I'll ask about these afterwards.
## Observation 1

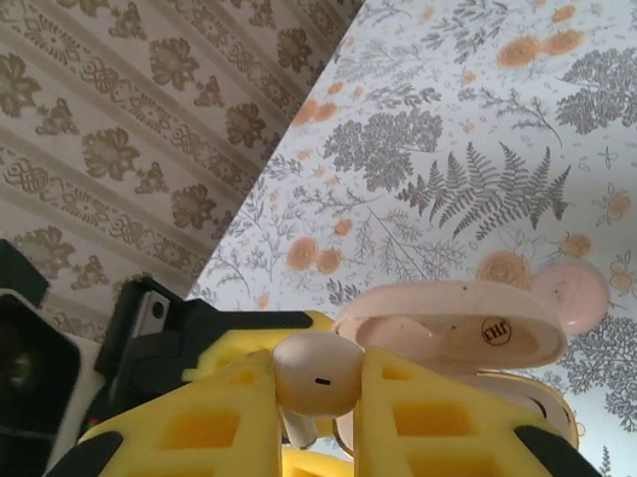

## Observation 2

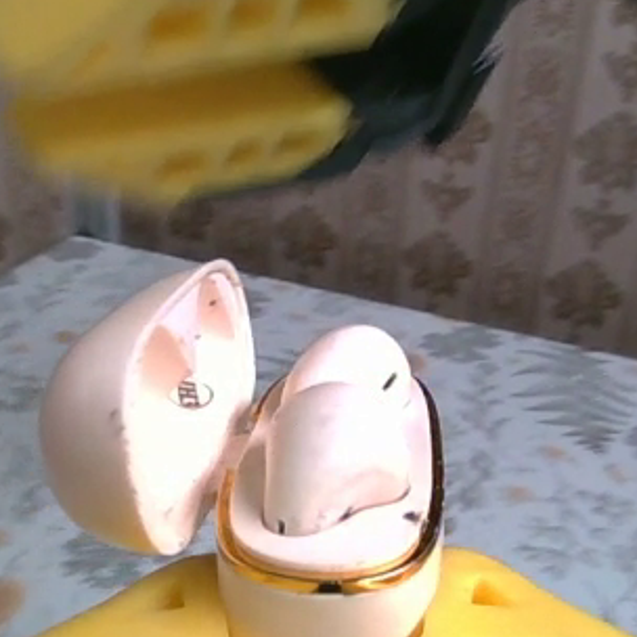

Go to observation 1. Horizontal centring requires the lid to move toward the left.
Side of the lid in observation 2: left.
